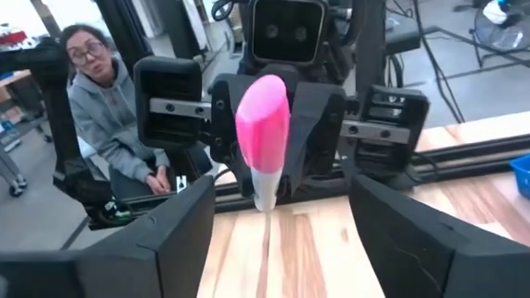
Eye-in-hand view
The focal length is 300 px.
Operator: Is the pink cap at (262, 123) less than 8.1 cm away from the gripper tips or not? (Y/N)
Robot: Y
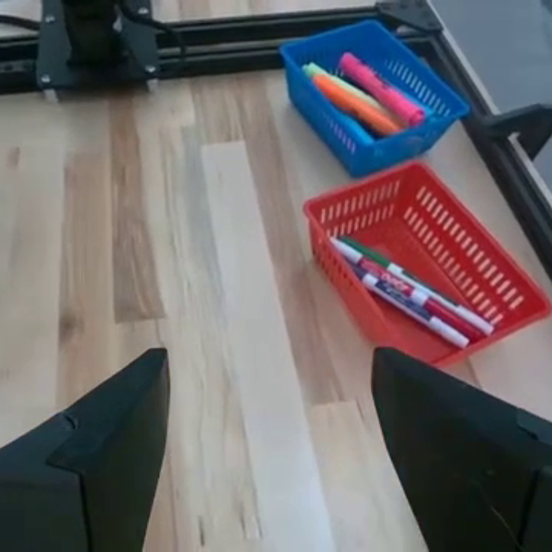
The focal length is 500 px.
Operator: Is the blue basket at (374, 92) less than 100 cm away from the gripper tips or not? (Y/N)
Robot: Y
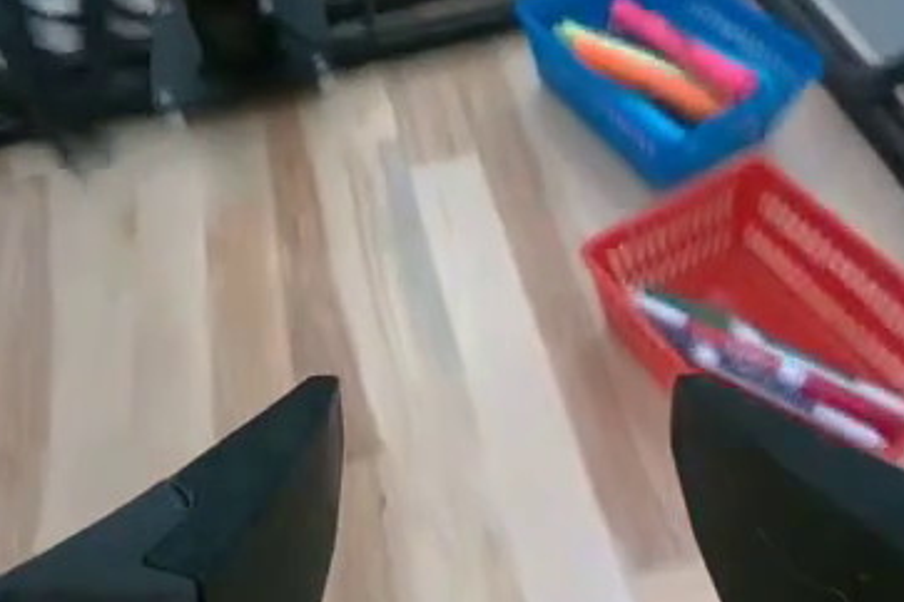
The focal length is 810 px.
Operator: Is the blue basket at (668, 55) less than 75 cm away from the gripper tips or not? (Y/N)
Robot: Y
